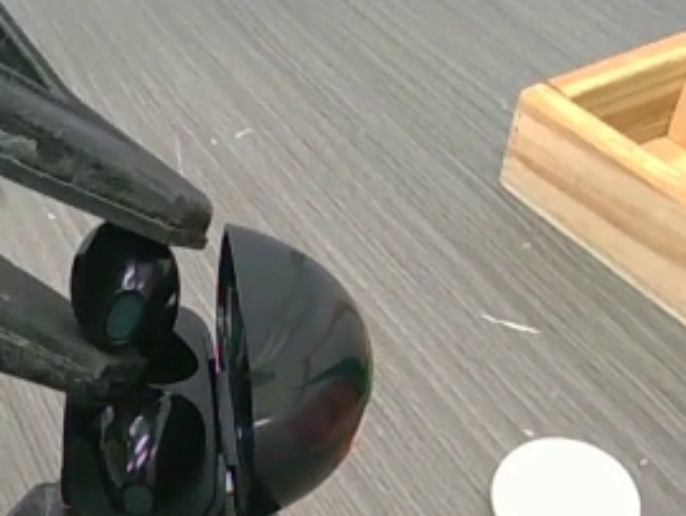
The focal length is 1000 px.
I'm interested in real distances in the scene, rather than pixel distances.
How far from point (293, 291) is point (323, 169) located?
1.331 feet

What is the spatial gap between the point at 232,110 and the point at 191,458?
1.508 ft

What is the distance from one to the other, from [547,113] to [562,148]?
1.8 centimetres

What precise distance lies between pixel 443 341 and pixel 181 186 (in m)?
0.326

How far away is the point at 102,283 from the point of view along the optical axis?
11.5 centimetres

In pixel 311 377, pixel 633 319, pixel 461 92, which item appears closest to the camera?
pixel 311 377

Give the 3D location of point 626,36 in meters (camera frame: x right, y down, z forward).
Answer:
(0.163, -0.128, 0.650)

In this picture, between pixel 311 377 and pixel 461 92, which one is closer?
pixel 311 377

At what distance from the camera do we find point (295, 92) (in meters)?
0.580

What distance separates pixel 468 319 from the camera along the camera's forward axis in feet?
1.459

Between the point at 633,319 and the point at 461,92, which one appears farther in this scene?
the point at 461,92

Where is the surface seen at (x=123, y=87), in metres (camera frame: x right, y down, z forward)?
(-0.126, -0.097, 0.575)

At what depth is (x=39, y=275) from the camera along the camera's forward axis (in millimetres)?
445

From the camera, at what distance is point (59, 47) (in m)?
0.608

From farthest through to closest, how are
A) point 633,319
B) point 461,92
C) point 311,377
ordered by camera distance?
point 461,92 → point 633,319 → point 311,377

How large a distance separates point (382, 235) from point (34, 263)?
6.44 inches

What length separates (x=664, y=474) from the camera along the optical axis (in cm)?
38.7

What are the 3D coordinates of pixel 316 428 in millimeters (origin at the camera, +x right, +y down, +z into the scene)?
(-3, 19, 111)

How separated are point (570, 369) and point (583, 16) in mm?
313

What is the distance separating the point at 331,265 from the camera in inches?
18.33

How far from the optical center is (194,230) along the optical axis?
117mm

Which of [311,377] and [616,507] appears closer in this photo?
[311,377]

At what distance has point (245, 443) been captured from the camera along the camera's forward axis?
110mm
